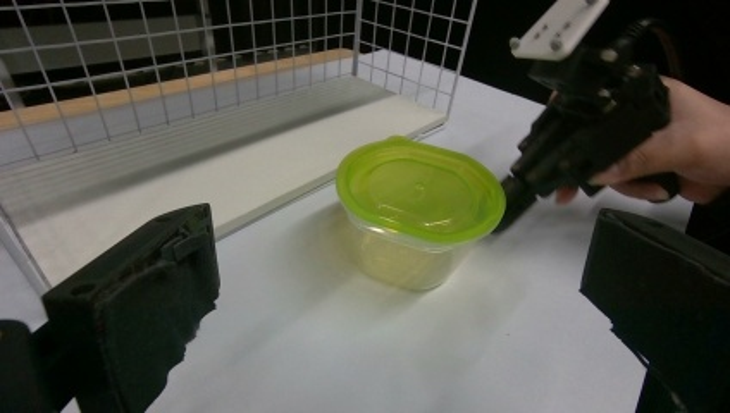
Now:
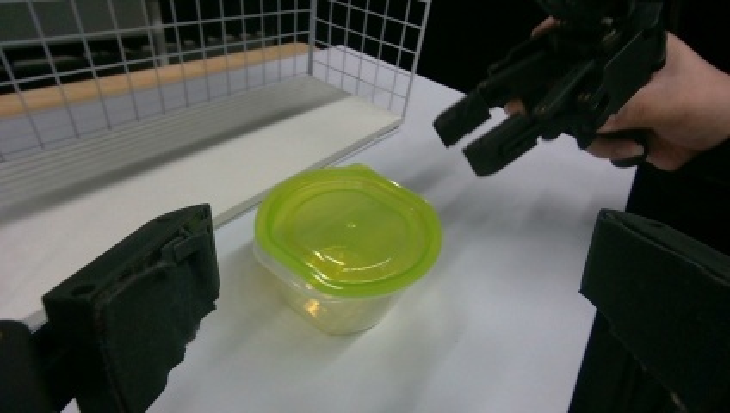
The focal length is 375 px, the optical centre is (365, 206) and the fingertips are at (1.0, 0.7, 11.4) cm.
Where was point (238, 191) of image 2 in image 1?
[287, 181]
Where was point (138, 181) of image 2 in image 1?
[193, 170]
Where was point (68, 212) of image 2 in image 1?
[129, 196]
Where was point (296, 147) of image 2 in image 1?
[342, 141]
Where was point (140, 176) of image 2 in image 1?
[195, 165]
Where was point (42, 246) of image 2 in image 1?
[106, 226]
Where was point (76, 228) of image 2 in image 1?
[137, 210]
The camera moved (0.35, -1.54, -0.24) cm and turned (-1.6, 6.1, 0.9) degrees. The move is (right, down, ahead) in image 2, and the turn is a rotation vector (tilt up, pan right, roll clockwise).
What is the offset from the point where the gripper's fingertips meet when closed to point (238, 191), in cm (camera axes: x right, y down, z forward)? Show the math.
In image 1: (287, 181)
Lens distortion: small
Corrected for the turn = (287, 181) rotated by (1.6, -6.1, -0.9) degrees = (244, 171)
Shift in y = 171 - 191 = -20 px
Pixels from centre = 171 - 206 = -35 px
Depth = (focal length * move down - pixels from centre * move ahead) / shift = (375 * (-1.54) - (-35) * (-0.24)) / (-20) = (-577.5 - 8.4) / (-20) = -585.9 / (-20) = 29.3 cm
Right of the camera = (x - centre x) * depth / focal length = (238 - 365) * 29.3 / 375 = -9.9 cm
Down from the camera = (y - centre y) * depth / focal length = (191 - 206) * 29.3 / 375 = -1.2 cm
Offset = (right, down, depth) - fingertips = (-9.9, -1.2, 29.3) - (1.0, 0.7, 11.4) = (-10.9, -1.9, 17.9) cm
If I closed now, would that point be between the fingertips? no
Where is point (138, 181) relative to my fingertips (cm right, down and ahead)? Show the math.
In image 1: (193, 170)
Lens distortion: small
Corrected for the turn = (193, 170) rotated by (1.6, -6.1, -0.9) degrees = (141, 160)
Shift in y = 160 - 181 = -21 px
Pixels from centre = 160 - 206 = -46 px
Depth = (focal length * move down - pixels from centre * move ahead) / shift = (375 * (-1.54) - (-46) * (-0.24)) / (-21) = (-577.5 - 11.04) / (-21) = -588.54 / (-21) = 28.0 cm
Right of the camera ~ -17.1 cm
Down from the camera ~ -1.9 cm
Offset = (right, down, depth) - fingertips = (-17.1, -1.9, 28.0) - (1.0, 0.7, 11.4) = (-18.1, -2.6, 16.6) cm
If I closed now, would that point be between the fingertips? no
